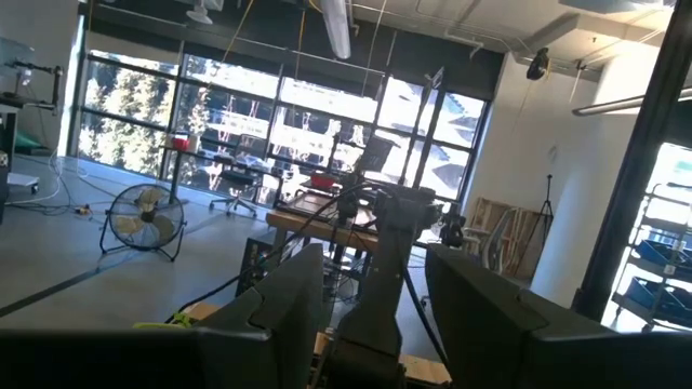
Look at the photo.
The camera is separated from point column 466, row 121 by 4.59 m.
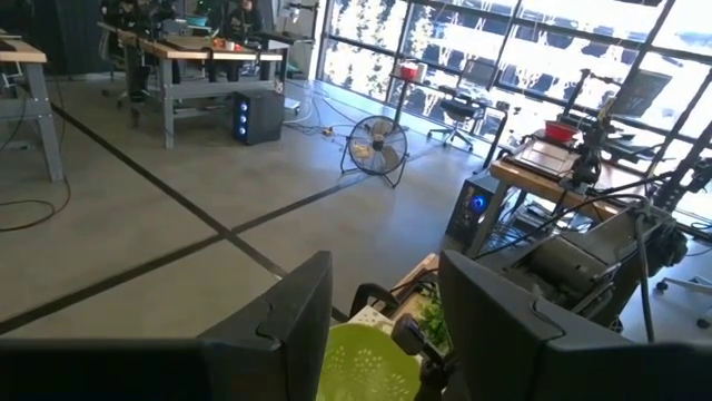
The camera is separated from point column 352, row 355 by 0.52 m.
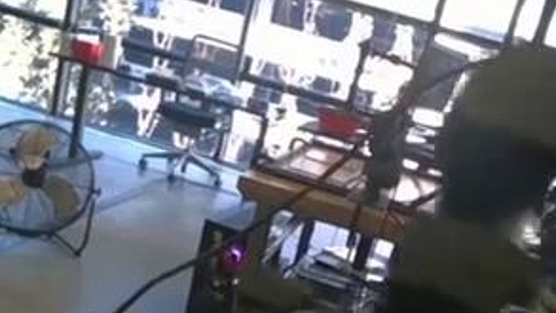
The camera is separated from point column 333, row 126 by 2.51 m.
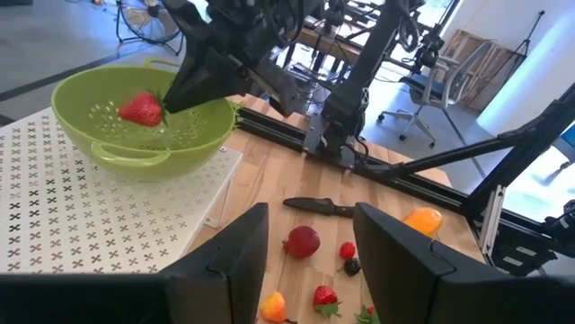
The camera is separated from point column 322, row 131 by 0.72 m.
